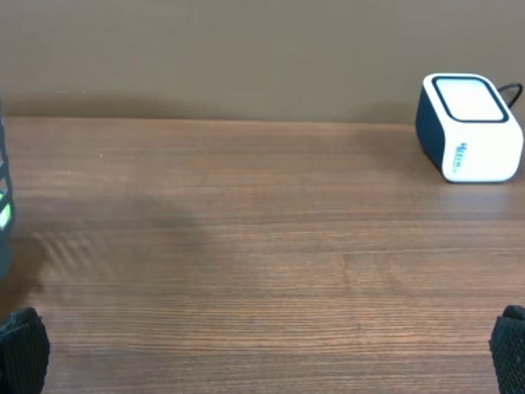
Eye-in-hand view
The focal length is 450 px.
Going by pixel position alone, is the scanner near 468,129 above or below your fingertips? above
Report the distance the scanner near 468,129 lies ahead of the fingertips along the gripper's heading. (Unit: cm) about 37.9 cm
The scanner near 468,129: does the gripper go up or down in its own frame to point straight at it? down
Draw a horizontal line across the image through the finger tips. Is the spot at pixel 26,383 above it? no
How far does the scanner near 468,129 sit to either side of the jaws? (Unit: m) 0.209 m to the right
